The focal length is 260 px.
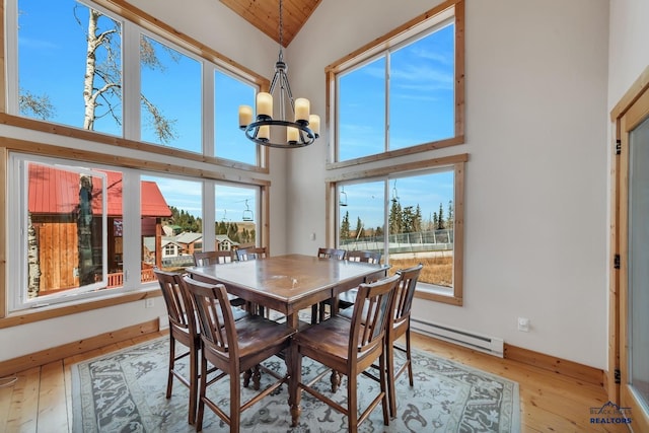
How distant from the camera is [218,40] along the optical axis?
402 centimetres

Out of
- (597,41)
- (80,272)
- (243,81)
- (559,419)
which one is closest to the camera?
(559,419)

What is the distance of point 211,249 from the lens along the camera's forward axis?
3.97 metres

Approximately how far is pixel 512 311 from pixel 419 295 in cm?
94

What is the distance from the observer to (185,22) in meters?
3.64

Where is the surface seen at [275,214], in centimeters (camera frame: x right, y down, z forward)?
(-91, -4, 480)

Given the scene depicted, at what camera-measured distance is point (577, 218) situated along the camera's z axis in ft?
7.52

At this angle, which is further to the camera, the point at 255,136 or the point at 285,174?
the point at 285,174

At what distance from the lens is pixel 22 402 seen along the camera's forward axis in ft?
6.45

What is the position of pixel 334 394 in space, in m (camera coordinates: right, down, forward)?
(0.08, 1.41, 2.05)

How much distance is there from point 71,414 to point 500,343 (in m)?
3.67

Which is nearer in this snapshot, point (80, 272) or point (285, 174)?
point (80, 272)

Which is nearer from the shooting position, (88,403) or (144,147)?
(88,403)

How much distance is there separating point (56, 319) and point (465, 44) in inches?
205

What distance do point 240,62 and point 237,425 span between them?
4.81m

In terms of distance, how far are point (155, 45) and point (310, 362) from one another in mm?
4401

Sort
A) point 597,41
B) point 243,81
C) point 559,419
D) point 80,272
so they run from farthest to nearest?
point 243,81, point 80,272, point 597,41, point 559,419

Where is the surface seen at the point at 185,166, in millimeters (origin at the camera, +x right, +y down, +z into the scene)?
(-1949, -694, 3615)

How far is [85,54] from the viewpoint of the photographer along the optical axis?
2947 millimetres

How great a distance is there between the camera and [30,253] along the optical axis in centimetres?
255

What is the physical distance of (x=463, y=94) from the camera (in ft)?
9.51

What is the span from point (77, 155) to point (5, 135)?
0.49 meters

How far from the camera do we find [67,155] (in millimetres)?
2670
